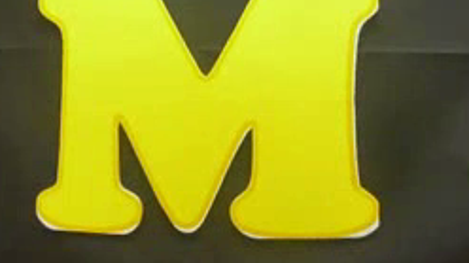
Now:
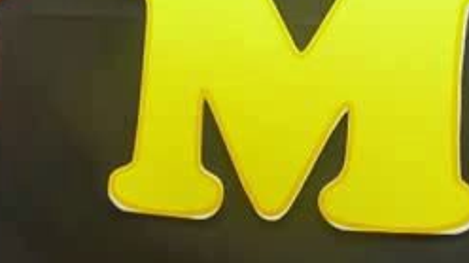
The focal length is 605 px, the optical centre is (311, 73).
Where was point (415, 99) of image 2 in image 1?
[313, 114]
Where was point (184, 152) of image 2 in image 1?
[103, 172]
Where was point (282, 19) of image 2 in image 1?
[187, 46]
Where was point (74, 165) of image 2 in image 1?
[3, 189]
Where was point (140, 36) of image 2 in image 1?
[58, 67]
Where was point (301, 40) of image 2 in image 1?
[205, 65]
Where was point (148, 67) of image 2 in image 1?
[66, 95]
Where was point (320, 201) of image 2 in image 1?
[231, 213]
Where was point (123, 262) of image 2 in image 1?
out of view
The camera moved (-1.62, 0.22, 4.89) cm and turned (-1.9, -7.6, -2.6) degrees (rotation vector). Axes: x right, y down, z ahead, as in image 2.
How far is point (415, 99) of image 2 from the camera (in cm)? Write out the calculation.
Same point in image 1: (313, 114)
Lens distortion: too large to triangulate
Depth by eye ≈ 56.2 cm
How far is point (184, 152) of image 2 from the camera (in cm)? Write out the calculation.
Same point in image 1: (103, 172)
Lens distortion: too large to triangulate
Depth by eye ≈ 58.2 cm
